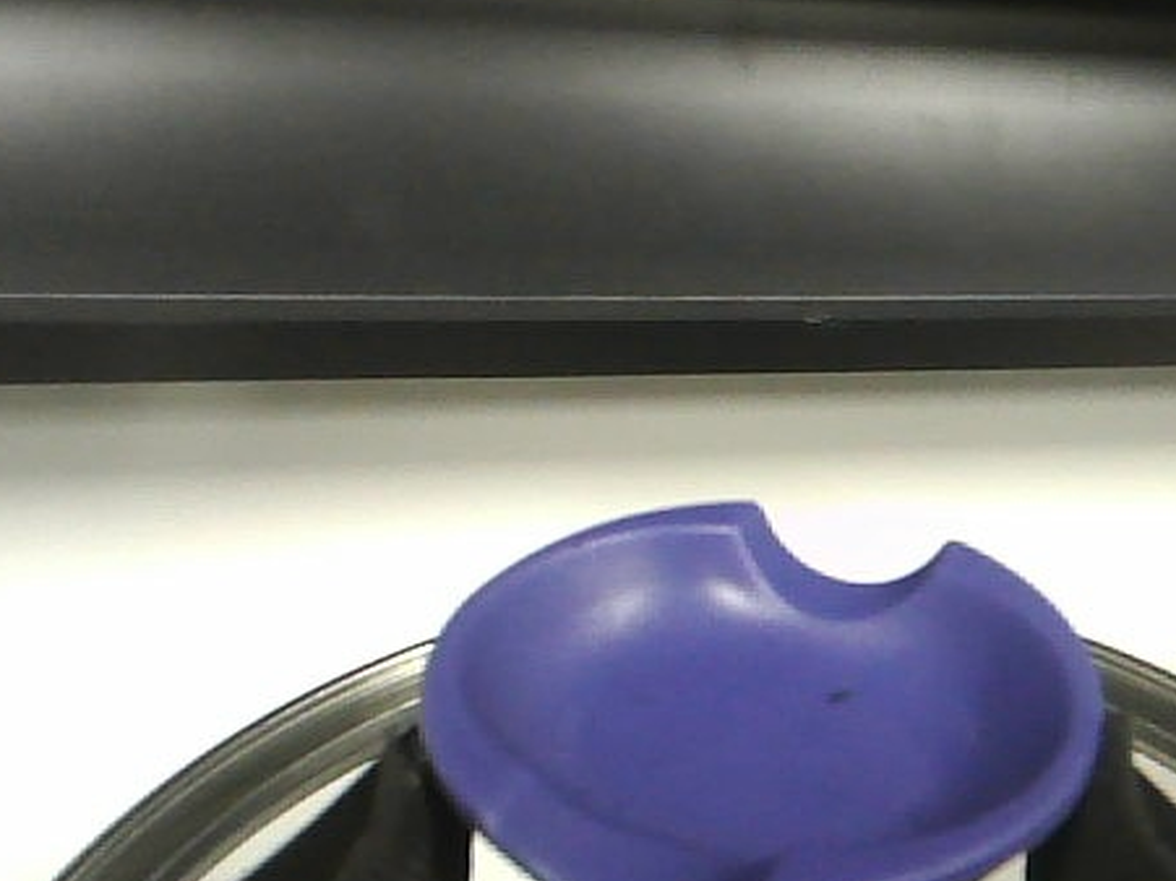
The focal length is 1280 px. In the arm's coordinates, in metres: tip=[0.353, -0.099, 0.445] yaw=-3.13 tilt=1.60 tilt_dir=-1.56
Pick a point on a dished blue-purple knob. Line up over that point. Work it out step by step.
Dished blue-purple knob: pixel (760, 751)
Where the gripper would land: (755, 816)
Error right in the picture ~ 0.000 m
Error up in the picture ~ 0.006 m
Picture right, in the arm's axes = (cos(yaw), sin(yaw)) = (cos(-3.13), sin(-3.13)) = (-1.000, -0.012)
Picture up, in the arm's axes = (-sin(yaw), cos(yaw)) = (0.012, -1.000)
Move = error right * picture right + error up * picture up = 0.000 * (-1.000, -0.012) + 0.006 * (0.012, -1.000) = (0.000, -0.006) m
Goal = tip + move = (0.353, -0.099) + (0.000, -0.006) = (0.353, -0.105) m
Distance to move = sqrt(0.000**2 + (-0.006)**2) = 0.006 m
Lined up to begin with (within 0.02 m)? 0.006 < 0.02, so yes
